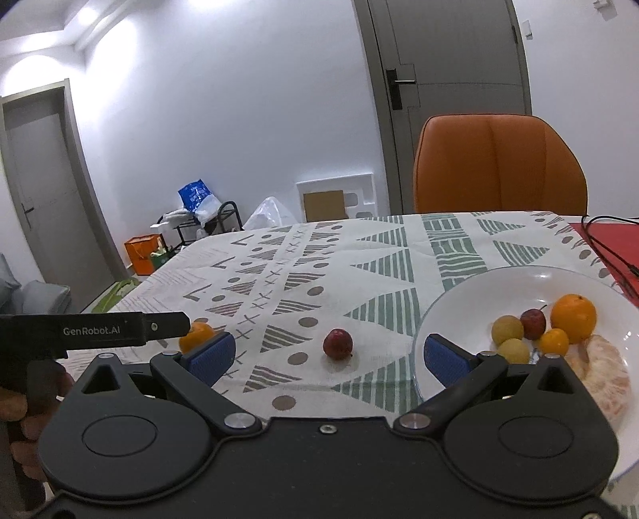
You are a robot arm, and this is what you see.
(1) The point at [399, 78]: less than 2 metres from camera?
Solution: Yes.
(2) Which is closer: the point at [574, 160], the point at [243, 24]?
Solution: The point at [574, 160].
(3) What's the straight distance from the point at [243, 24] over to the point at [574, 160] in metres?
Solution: 1.8 metres.
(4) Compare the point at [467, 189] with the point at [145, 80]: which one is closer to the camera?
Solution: The point at [467, 189].
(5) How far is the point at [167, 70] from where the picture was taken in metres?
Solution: 1.5 metres.
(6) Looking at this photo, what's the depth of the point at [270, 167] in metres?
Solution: 1.7 metres.
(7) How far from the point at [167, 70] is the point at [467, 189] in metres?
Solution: 2.0 metres.
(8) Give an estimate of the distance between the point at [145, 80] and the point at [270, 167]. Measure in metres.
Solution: 1.2 metres.
